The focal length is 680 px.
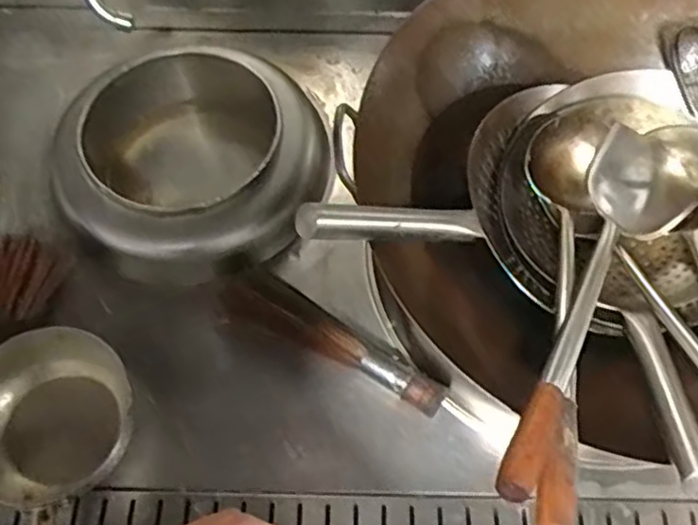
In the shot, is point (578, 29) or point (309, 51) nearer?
point (578, 29)

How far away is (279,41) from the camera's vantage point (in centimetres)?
109.5

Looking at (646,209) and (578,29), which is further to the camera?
(578,29)

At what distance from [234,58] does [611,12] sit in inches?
20.15

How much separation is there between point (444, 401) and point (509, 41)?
0.453 m

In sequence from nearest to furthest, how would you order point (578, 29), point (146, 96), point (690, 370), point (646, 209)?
1. point (690, 370)
2. point (646, 209)
3. point (578, 29)
4. point (146, 96)

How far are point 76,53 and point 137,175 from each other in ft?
0.846

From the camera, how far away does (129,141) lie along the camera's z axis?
102.9cm

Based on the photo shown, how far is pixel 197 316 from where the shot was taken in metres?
0.861

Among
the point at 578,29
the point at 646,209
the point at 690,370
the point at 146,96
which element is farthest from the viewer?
the point at 146,96

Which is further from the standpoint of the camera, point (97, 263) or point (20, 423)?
point (97, 263)

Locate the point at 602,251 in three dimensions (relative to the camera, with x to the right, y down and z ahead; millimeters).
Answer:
(272, -12, 731)

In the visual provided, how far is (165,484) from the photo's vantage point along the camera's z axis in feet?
2.481

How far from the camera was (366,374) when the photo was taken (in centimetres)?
78.3

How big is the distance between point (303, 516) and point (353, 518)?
55 mm

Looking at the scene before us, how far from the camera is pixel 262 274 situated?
0.816 metres

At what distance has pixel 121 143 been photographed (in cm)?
102.5

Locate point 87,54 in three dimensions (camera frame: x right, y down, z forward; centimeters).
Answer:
(-42.9, -34.1, 111.9)

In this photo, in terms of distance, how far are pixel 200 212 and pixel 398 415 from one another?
34.6cm

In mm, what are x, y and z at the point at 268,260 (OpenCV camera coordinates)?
(-105, -2, 889)

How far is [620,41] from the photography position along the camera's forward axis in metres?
0.893

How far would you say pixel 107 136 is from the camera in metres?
1.021

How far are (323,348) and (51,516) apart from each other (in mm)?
326
